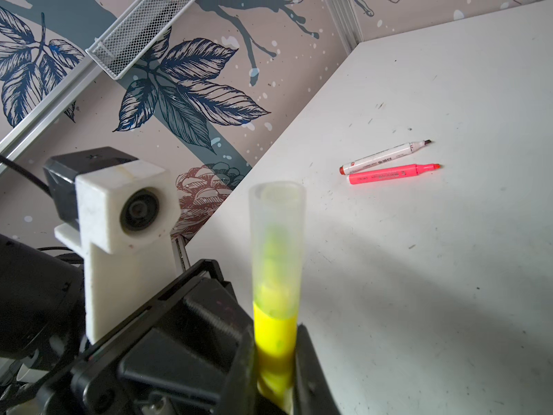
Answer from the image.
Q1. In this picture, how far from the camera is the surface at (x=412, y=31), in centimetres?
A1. 51.5 cm.

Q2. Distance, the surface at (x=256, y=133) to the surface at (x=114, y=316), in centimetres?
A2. I'd say 59.4 cm.

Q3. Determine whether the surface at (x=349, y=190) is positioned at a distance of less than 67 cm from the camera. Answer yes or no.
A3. yes

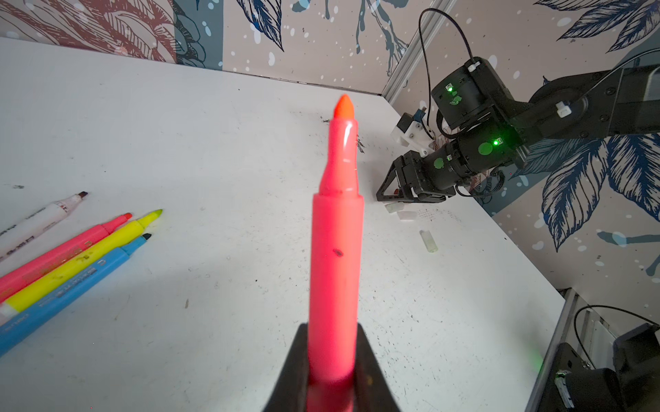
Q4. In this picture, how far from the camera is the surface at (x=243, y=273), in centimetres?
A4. 26.1 cm.

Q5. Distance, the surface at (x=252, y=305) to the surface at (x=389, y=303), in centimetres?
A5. I'd say 18.3 cm.

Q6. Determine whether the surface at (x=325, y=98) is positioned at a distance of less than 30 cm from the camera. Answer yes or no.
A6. no

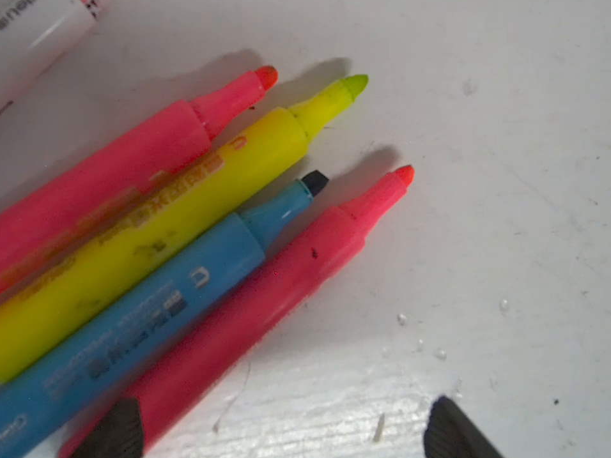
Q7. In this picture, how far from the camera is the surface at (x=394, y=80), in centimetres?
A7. 13.3 cm.

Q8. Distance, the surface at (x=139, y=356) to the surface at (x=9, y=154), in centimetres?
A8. I'd say 5.8 cm.

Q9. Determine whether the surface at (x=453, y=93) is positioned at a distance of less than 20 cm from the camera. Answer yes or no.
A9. yes

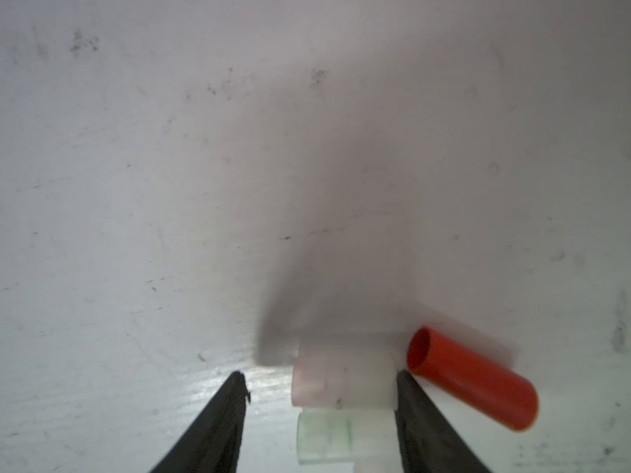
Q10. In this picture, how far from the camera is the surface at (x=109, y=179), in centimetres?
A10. 9.9 cm.

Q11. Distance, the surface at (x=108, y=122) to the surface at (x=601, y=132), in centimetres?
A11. I'd say 16.4 cm.

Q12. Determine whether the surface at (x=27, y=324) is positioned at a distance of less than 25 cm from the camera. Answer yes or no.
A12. yes

